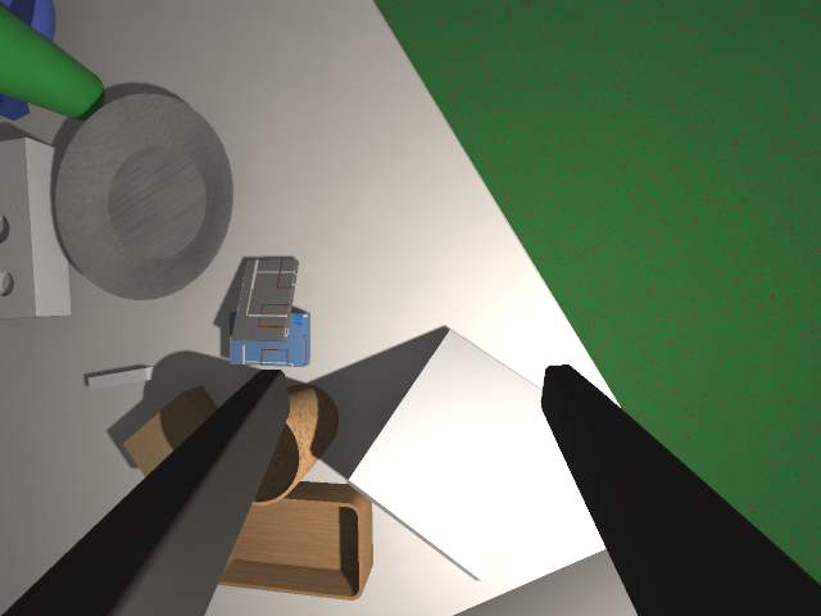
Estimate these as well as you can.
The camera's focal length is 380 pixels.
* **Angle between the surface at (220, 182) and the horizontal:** 27 degrees
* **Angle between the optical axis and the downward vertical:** 10 degrees
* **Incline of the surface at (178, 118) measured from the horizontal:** 27 degrees
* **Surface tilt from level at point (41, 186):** 90 degrees
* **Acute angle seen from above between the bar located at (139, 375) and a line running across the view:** 10 degrees
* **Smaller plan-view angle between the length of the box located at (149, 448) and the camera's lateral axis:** 38 degrees
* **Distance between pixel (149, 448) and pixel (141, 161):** 32.0 centimetres
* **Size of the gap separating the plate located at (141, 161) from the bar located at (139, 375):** 7.8 centimetres
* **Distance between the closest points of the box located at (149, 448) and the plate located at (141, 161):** 10.3 centimetres
